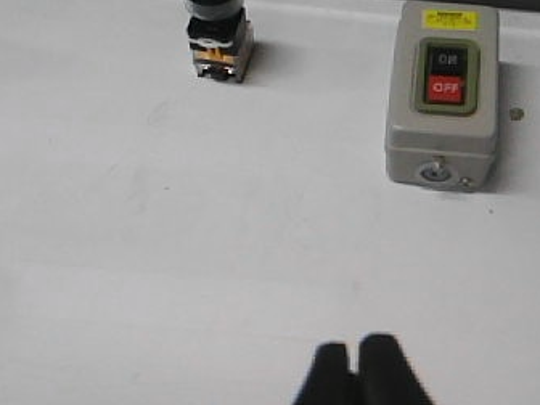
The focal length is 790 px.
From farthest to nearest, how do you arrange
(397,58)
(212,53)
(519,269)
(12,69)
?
(12,69), (212,53), (397,58), (519,269)

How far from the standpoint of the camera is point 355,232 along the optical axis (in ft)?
1.41

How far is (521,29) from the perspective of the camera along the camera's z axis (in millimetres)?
506

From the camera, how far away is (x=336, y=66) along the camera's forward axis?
498 millimetres

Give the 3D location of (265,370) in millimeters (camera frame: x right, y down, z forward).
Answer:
(-2, 82, 389)

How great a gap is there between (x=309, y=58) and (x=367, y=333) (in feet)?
0.63

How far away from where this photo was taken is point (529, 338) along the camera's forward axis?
1.269ft

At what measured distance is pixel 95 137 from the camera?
47.8 cm

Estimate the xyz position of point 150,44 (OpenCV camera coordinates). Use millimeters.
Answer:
(-76, -102, 517)

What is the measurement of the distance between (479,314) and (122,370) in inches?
7.02

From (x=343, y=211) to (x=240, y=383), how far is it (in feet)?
0.36

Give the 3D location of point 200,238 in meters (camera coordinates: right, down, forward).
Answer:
(-0.037, 0.019, 0.434)

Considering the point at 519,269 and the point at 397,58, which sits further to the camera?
the point at 397,58

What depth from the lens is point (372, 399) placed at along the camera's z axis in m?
0.09

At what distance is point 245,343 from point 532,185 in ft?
0.60

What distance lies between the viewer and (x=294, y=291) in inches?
16.22

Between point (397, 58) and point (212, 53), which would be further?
point (212, 53)

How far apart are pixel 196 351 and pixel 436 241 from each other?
0.14 m

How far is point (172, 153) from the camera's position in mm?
467

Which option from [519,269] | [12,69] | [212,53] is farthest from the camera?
[12,69]

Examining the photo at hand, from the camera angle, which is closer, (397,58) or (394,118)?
(394,118)

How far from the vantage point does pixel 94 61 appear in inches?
20.16

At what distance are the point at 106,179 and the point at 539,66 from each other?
0.27m
